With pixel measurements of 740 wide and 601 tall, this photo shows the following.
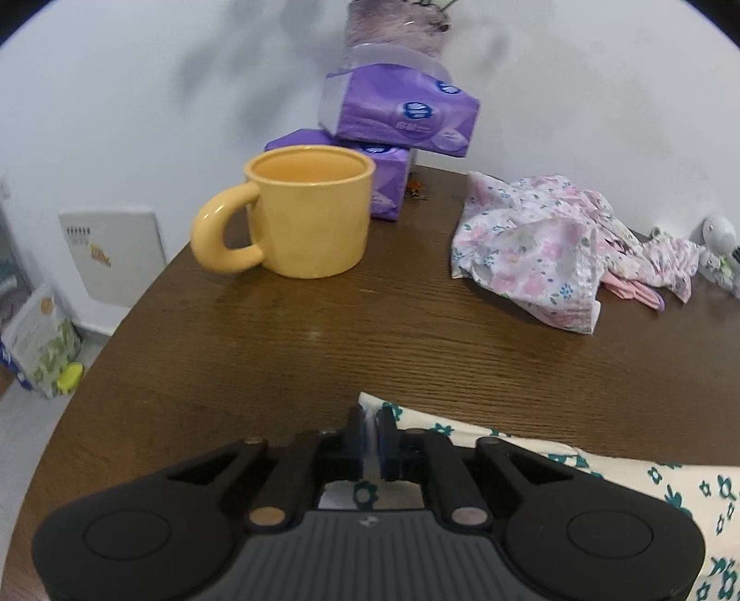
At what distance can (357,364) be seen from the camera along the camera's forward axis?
20.3 centimetres

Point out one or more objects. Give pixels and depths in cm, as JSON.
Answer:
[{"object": "crumpled pink floral garment", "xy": [533, 249], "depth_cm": 21.5}, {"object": "brown table", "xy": [324, 333], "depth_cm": 21.7}, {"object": "yellow mug", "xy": [314, 222], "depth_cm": 22.0}]

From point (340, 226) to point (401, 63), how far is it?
188mm

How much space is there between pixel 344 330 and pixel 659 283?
1.352ft

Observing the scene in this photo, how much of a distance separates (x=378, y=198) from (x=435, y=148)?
7.5 centimetres

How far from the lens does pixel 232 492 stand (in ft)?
0.22

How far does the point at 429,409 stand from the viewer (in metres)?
0.19

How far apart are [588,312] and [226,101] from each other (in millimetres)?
600

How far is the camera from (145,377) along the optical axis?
0.576ft

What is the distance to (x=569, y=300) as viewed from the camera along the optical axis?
200 mm

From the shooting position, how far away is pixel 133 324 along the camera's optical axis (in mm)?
203

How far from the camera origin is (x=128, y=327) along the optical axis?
0.658 ft

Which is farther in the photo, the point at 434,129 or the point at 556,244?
the point at 434,129

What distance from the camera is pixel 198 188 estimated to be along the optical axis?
0.57 m

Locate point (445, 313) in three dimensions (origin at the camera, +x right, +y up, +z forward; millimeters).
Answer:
(54, 16, 242)

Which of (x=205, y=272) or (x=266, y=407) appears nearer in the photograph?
(x=266, y=407)

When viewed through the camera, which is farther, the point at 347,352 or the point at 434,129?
the point at 434,129

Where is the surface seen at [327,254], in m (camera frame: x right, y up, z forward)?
(-0.030, 0.058, 0.241)
